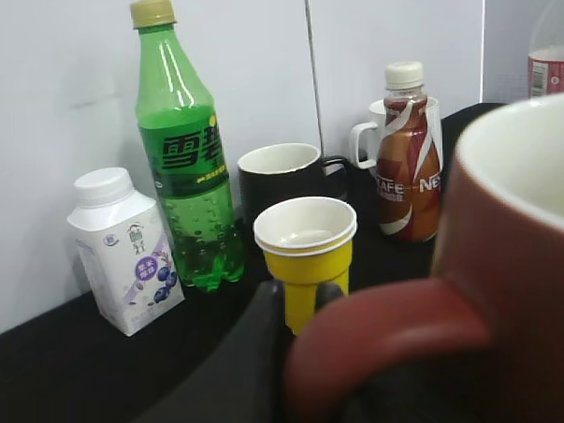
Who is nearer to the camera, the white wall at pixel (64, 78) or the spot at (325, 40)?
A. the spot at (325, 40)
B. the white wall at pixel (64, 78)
B.

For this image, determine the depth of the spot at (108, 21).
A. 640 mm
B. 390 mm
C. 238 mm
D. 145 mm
B.

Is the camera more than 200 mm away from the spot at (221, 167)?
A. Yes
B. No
A.

